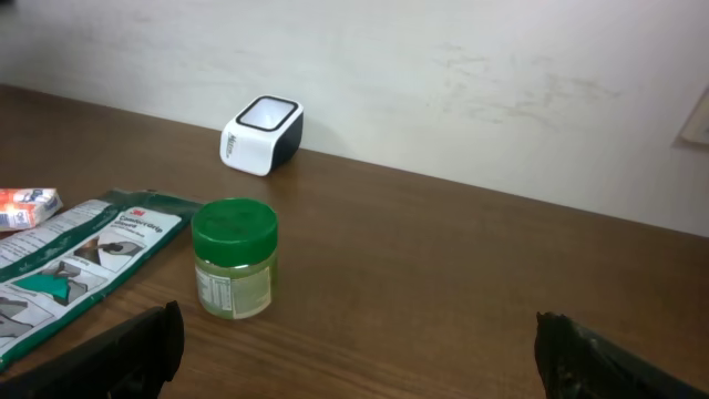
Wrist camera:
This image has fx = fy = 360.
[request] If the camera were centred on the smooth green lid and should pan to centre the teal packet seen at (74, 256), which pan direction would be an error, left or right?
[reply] right
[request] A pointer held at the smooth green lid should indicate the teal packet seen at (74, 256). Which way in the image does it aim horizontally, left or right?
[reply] left
